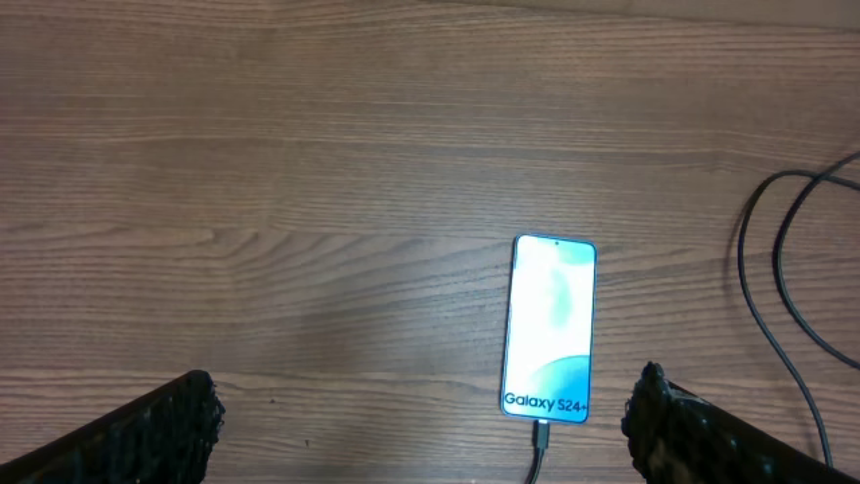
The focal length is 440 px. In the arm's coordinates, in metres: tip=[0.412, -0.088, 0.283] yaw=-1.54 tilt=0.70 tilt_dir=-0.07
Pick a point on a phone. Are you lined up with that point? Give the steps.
Phone: at (554, 274)
Going straight down, the gripper lands at: (400, 361)
Gap right in the image ≈ 0.135 m
Gap up in the image ≈ 0.077 m
Image right, in the arm's axes = (cos(yaw), sin(yaw)) = (cos(-1.54), sin(-1.54)) = (0.031, -1.000)
Image up, in the arm's axes = (-sin(yaw), cos(yaw)) = (1.000, 0.031)
Move = gap right × image right + gap up × image up = 0.135 × (0.031, -1.000) + 0.077 × (1.000, 0.031) = (0.081, -0.133) m
Target = tip + move = (0.412, -0.088) + (0.081, -0.133) = (0.493, -0.221) m
Distance to move = √(0.081² + (-0.133)²) = 0.156 m
Lined up (within 0.02 m)? 0.156 ≥ 0.02, so no
